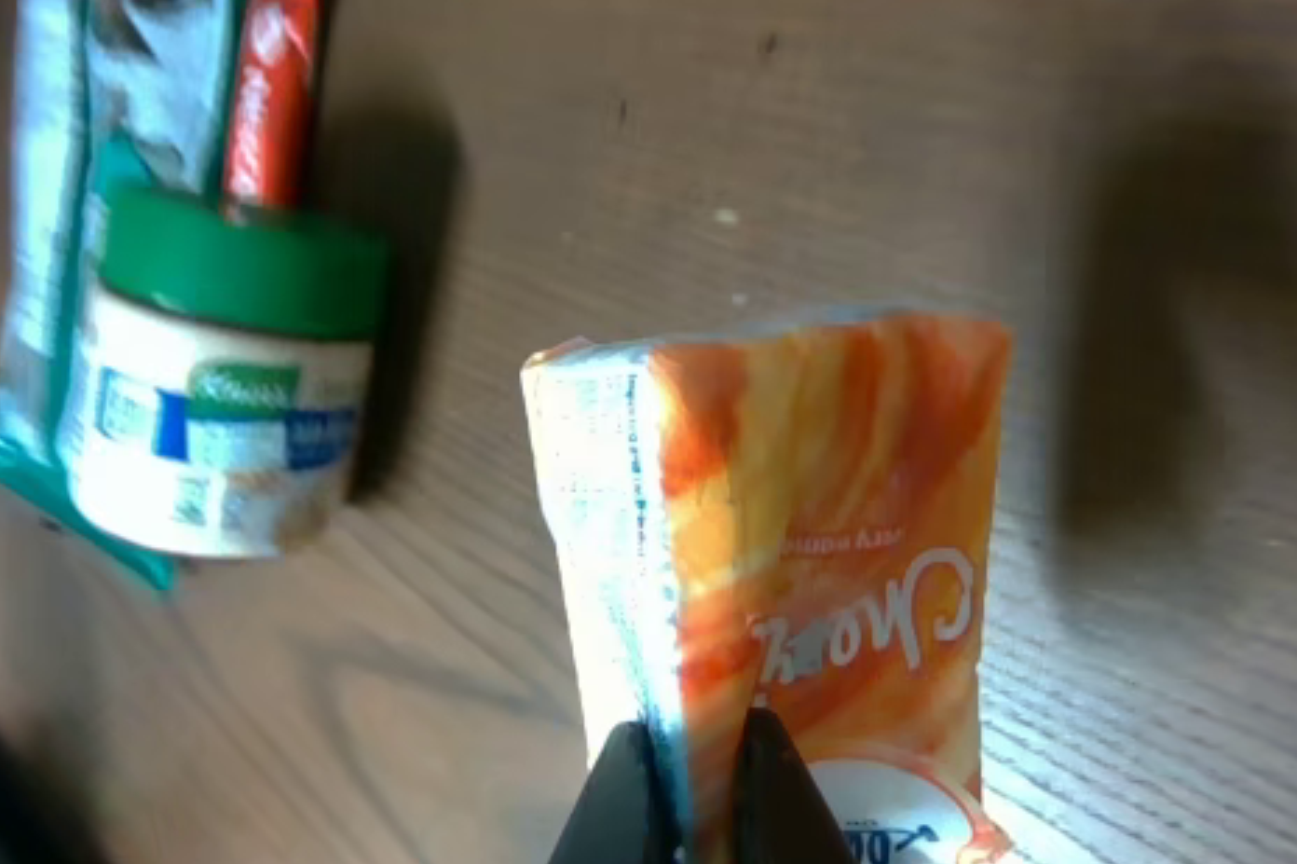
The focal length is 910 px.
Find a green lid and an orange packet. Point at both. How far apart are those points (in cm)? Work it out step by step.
Green lid: pixel (269, 272), depth ≈ 20.6 cm
Orange packet: pixel (275, 65), depth ≈ 25.7 cm
Offset across the image ≈ 7.3 cm
Depth offset = 25.7 - 20.6 = 5.1 cm
Straight-line distance = √(offset across the image² + depth offset²) = √(7.3² + 5.1²) = 8.9 cm
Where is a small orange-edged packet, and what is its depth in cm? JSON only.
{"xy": [764, 462], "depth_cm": 8.1}
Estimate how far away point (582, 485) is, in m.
0.087
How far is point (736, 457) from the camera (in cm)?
7.8
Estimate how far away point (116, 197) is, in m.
0.204
